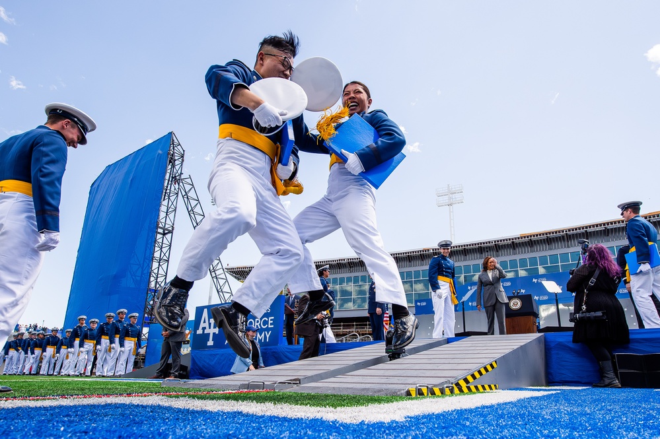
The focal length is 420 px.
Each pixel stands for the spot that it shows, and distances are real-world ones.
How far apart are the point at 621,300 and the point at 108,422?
3000cm

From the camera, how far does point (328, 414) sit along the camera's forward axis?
1454mm

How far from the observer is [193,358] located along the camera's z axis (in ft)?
29.9

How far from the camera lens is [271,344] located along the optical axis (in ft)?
26.5

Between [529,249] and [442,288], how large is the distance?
4112cm

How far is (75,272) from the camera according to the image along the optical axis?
20.2 metres

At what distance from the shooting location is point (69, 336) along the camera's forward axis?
16.0m

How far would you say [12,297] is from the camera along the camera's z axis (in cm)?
303

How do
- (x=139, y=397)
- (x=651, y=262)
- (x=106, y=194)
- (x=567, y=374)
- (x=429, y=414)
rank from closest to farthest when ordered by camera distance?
1. (x=429, y=414)
2. (x=139, y=397)
3. (x=567, y=374)
4. (x=651, y=262)
5. (x=106, y=194)

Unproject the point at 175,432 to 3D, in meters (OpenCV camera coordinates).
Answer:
(-0.37, 0.52, 1.02)

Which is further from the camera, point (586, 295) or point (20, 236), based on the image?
point (586, 295)

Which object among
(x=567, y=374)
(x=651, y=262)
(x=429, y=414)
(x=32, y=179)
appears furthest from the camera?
(x=651, y=262)

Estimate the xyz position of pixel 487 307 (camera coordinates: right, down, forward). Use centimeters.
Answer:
(304, 171, 809)

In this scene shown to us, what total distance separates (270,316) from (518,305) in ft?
17.4

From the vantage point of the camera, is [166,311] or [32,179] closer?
[166,311]

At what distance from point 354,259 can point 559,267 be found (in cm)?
2283

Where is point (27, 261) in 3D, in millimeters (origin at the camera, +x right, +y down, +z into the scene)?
(-2251, 315, 3123)

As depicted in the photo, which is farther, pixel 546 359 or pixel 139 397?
pixel 546 359

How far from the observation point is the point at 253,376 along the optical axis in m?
3.93

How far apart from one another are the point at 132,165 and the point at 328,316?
17886 mm

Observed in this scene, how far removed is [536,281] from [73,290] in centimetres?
2444

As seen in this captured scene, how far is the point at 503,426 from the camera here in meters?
1.22

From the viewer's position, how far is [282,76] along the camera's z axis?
3221mm
